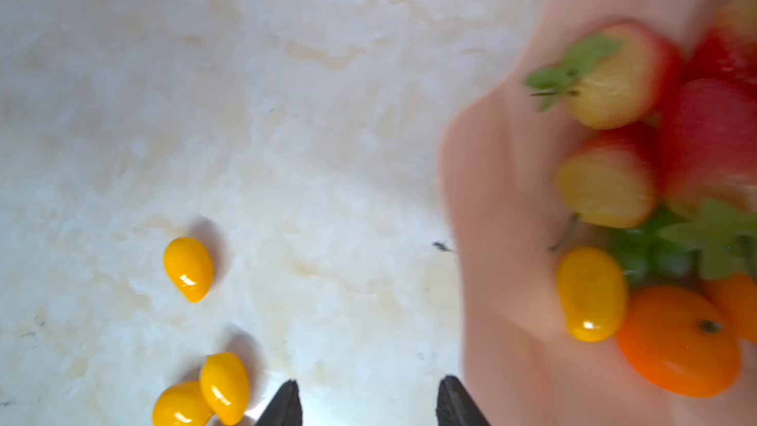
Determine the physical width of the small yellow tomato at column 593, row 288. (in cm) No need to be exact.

About 3 cm

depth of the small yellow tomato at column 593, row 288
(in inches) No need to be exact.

About 6 in

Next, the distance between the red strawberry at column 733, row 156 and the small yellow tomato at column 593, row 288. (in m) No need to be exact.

About 0.07 m

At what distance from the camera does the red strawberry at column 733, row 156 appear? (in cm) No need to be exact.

About 12 cm

